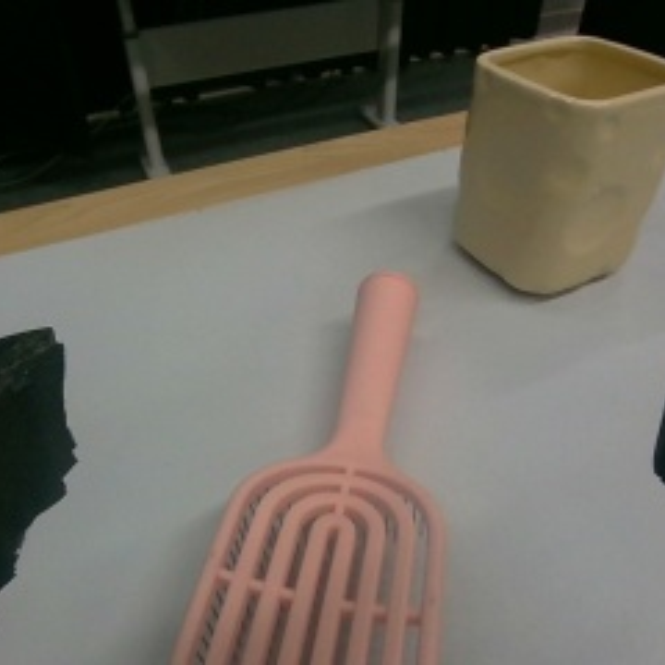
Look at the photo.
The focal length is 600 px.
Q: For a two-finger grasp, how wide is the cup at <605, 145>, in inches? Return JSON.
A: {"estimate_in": 3.8}
